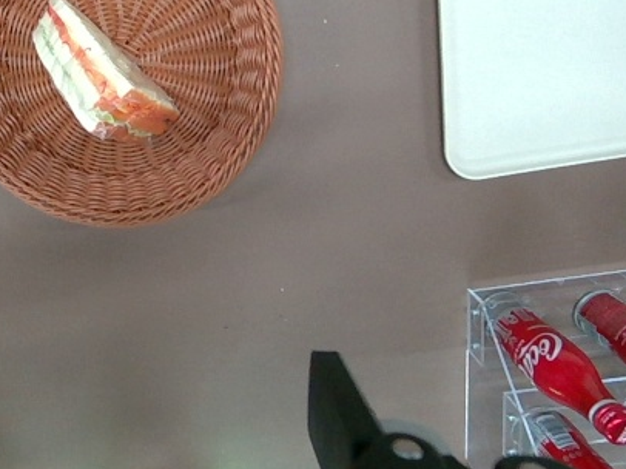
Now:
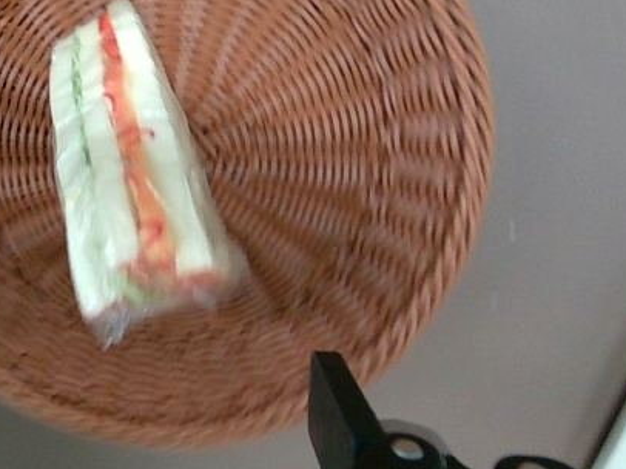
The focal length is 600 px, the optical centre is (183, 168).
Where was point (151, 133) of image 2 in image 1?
[89, 48]
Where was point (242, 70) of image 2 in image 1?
[131, 2]
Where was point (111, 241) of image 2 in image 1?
[87, 97]
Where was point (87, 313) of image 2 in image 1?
[90, 132]
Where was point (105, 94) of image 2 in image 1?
[63, 42]
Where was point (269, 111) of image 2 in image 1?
[154, 17]
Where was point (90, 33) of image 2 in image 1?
[45, 19]
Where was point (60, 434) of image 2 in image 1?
[135, 251]
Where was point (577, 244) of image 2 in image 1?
[364, 13]
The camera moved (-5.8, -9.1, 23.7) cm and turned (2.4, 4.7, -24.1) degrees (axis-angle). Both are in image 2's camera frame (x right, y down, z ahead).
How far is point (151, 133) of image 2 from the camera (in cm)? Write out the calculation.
Same point in image 1: (89, 48)
Lens distortion: small
Corrected for the turn = (89, 48) rotated by (-2.4, -4.7, 24.1) degrees = (93, 34)
Shift in y = 34 - 133 = -99 px
Pixels from centre = 34 - 168 = -134 px
Depth = (focal length × move down - pixels from centre × move ahead) / shift = (600 × (-9.1) - (-134) × 23.7) / (-99) = (-5460 - (-3175.8)) / (-99) = -2284.2 / (-99) = 23.1 cm
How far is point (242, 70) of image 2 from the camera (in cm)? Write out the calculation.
Same point in image 1: (131, 2)
Lens distortion: small
Corrected for the turn = (131, 2) rotated by (-2.4, -4.7, 24.1) degrees = (150, 10)
Shift in x = 150 - 242 = -92 px
Pixels from centre = 150 - 183 = -33 px
Depth = (focal length × move right - pixels from centre × move ahead) / shift = (600 × (-5.8) - (-33) × 23.7) / (-92) = (-3480 - (-782.1)) / (-92) = -2697.9 / (-92) = 29.3 cm
